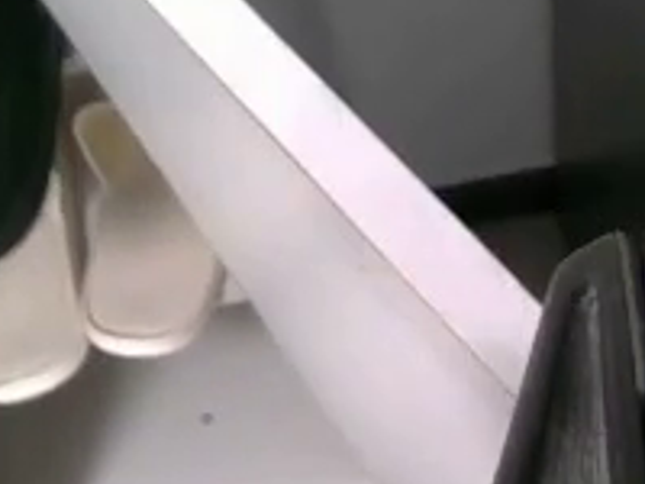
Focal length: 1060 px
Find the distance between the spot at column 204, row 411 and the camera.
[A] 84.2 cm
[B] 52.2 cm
A

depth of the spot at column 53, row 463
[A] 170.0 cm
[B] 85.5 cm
B

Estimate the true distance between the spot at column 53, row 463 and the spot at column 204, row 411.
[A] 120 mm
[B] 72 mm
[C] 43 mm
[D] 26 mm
A

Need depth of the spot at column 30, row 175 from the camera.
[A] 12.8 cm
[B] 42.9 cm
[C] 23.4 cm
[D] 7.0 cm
B

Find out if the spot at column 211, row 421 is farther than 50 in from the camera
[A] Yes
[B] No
B

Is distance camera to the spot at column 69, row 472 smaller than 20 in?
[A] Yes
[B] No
B

